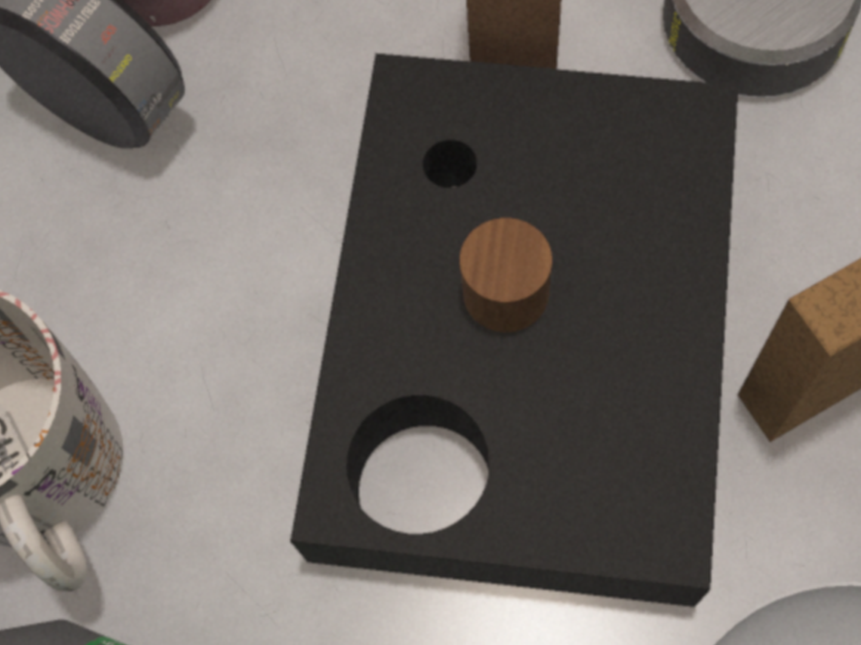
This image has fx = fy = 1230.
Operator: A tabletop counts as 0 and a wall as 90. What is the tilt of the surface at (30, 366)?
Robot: 85°
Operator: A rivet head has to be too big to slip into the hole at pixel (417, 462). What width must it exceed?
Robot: 53mm
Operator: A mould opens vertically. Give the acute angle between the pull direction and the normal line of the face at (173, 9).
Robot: 79°
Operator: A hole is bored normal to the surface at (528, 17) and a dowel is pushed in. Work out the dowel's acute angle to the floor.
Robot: 0°
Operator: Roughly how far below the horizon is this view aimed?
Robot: 68°
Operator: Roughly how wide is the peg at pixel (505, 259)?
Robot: 34mm
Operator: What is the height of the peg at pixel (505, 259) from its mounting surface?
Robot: 31mm
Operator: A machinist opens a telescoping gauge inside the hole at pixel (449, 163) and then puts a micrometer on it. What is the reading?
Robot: 22mm
